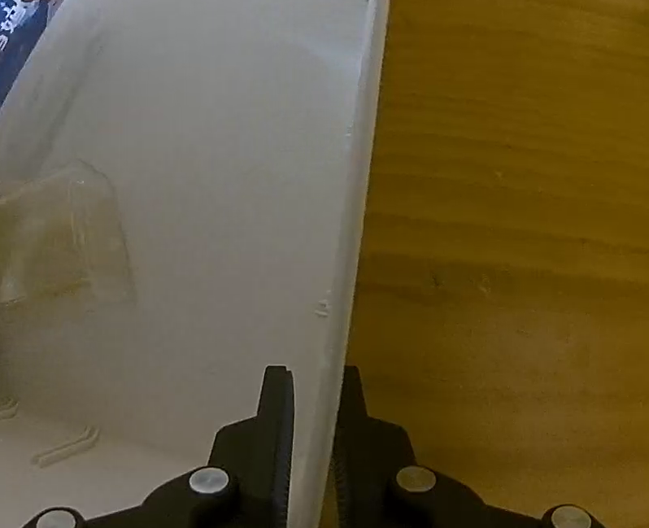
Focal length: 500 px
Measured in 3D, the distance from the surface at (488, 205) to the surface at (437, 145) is 3 cm.
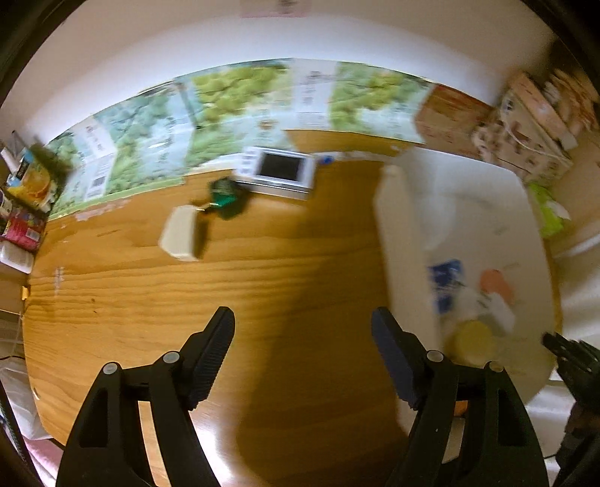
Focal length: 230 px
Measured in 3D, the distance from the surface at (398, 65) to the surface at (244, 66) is 21 cm.
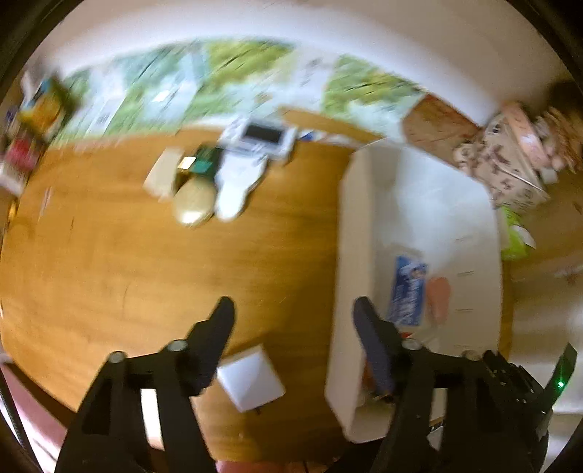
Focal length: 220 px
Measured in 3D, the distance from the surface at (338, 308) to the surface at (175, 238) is 20 cm.
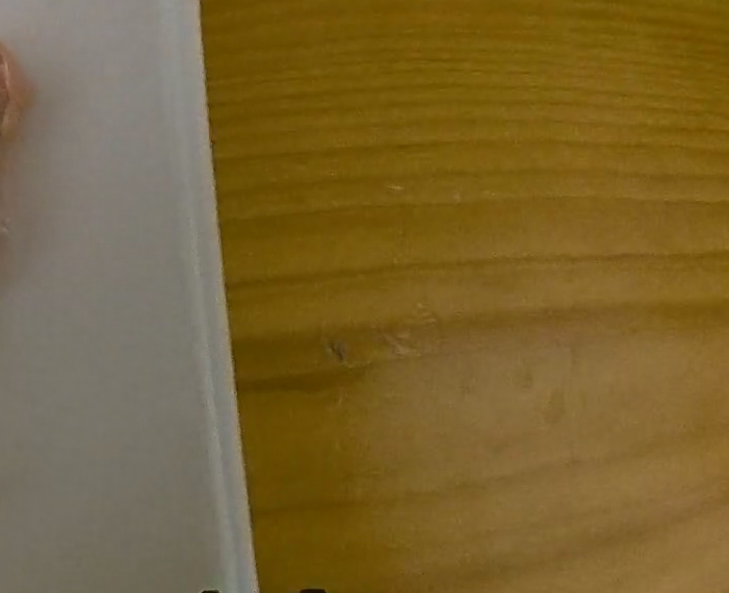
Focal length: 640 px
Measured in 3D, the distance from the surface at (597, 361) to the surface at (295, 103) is 10 cm.
